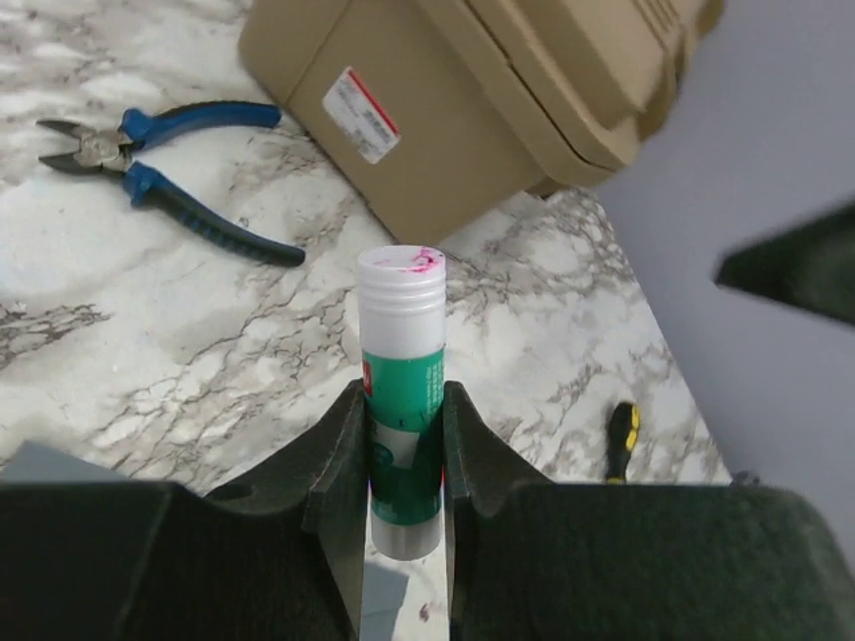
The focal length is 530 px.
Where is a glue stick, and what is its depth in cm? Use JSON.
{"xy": [402, 277], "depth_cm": 10.8}
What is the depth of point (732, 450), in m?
0.66
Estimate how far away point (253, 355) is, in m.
0.32
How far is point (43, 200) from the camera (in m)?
0.27
